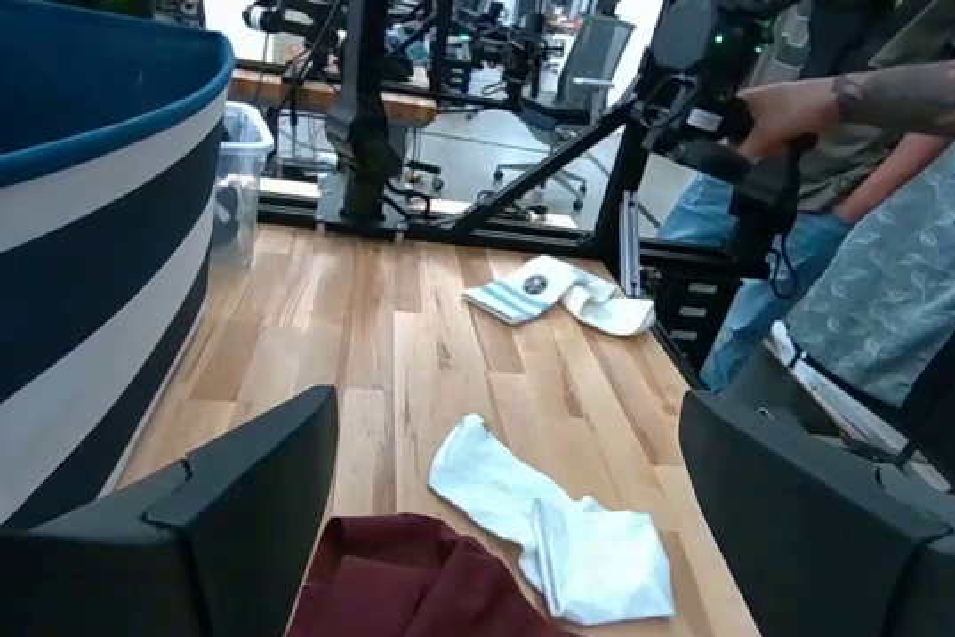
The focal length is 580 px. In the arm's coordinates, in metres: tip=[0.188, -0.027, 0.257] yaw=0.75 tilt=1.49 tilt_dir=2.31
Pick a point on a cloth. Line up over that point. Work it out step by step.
Cloth: pixel (591, 561)
Going straight down, the gripper lands: below the image
Offset right in the image ≈ 0.125 m
Offset up in the image ≈ 0.206 m
Image right, in the arm's axes = (cos(yaw), sin(yaw)) = (cos(0.75), sin(0.75)) = (0.732, 0.682)
Image up, in the arm's axes = (-sin(yaw), cos(yaw)) = (-0.682, 0.732)
Move = offset right × image right + offset up × image up = 0.125 × (0.732, 0.682) + 0.206 × (-0.682, 0.732) = (-0.049, 0.236) m
New position = tip + move = (0.188, -0.027) + (-0.049, 0.236) = (0.139, 0.209) m
Length of the move = √((-0.049)² + 0.236²) = 0.241 m
Lined up to begin with (within 0.02 m)? 0.241 ≥ 0.02, so no
